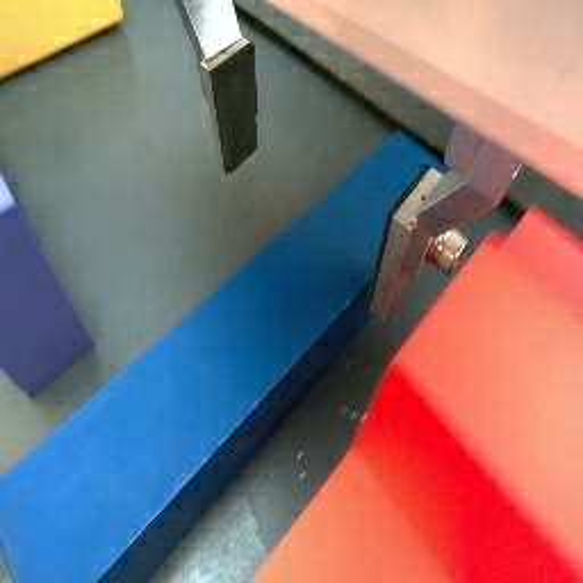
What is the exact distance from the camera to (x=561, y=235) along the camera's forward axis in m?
0.115

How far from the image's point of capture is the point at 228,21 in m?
0.154

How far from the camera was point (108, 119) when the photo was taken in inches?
9.36

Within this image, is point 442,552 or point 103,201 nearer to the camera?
point 442,552

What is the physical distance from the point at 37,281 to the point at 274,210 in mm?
120

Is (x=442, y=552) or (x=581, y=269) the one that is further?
(x=581, y=269)

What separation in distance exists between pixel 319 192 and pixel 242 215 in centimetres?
4.9

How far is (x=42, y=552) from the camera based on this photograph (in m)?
0.095

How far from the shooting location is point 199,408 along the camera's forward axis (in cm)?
11.5

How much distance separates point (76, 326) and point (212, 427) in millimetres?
80

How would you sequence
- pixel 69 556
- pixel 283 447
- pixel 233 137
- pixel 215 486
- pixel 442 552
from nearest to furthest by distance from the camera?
pixel 442 552
pixel 69 556
pixel 215 486
pixel 283 447
pixel 233 137

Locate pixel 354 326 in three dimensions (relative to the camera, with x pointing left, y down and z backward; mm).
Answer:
(-30, 12, -155)

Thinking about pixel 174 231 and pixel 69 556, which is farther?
pixel 174 231

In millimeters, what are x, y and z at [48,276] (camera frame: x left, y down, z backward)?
(87, -4, -130)

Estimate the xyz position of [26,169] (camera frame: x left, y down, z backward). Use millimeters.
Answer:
(157, -55, -213)

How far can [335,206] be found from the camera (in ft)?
0.521

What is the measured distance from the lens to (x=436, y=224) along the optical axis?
112mm

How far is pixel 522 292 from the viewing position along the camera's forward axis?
0.060m

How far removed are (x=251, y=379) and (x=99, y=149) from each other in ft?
0.571

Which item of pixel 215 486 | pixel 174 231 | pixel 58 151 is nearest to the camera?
pixel 215 486

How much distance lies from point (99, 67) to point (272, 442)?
24.9cm

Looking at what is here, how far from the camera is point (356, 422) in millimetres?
153

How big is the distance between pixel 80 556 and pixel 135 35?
0.294m
